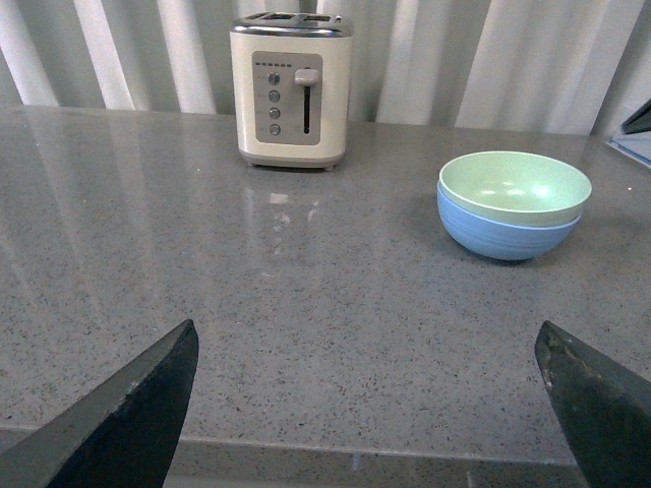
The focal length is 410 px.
Question: I'm checking: the speckled grey worktop located at x=305, y=315 further than 5 inches from the camera?
Answer: yes

Question: Please tell me the depth of the cream toaster located at x=292, y=89 as seen from the camera. Use inches. A rough figure will do.
Answer: 19

Question: quick q: the pleated curtain located at x=458, y=61 under 18 inches from the cam?
Answer: no

Question: Please compute the straight-line distance between the speckled grey worktop located at x=305, y=315 and the green bowl located at x=514, y=187. Use inches. A rough figure will do.
Answer: 11

